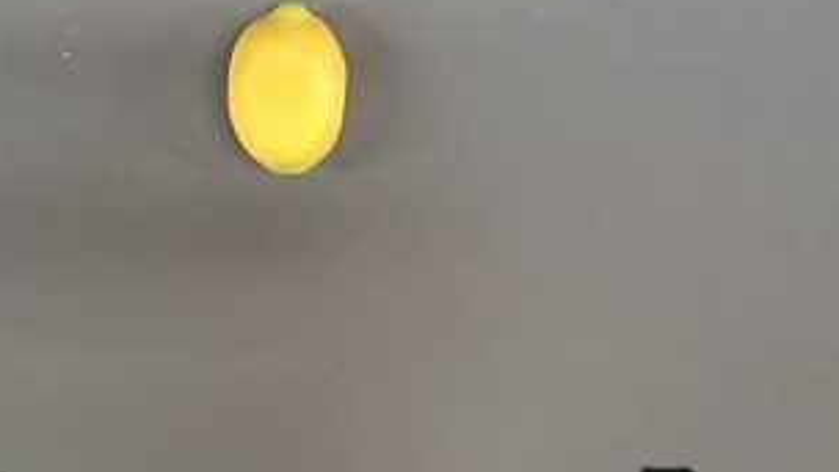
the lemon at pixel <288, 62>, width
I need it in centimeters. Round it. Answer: 6cm
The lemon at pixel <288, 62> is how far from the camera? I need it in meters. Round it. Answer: 0.54m
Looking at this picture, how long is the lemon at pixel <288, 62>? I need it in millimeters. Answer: 89mm
